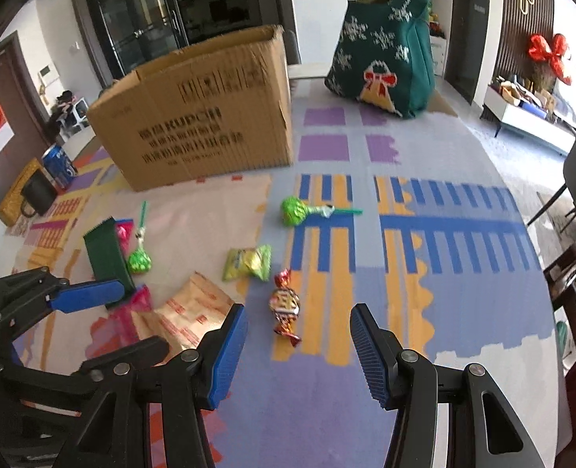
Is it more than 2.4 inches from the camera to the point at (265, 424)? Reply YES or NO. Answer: YES.
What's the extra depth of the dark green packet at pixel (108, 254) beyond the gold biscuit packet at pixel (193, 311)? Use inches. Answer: The dark green packet at pixel (108, 254) sits 1.7 inches further back.
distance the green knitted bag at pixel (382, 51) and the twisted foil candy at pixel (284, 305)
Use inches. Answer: That's roughly 13.5 inches.
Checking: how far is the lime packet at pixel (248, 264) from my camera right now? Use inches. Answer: Around 7.5 inches.
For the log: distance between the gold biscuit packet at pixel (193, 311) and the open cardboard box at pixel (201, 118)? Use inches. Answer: They're about 7.1 inches apart.
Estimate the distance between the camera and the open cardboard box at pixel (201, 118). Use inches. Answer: 8.4 inches or so.
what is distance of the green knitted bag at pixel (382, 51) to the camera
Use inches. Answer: 9.8 inches.
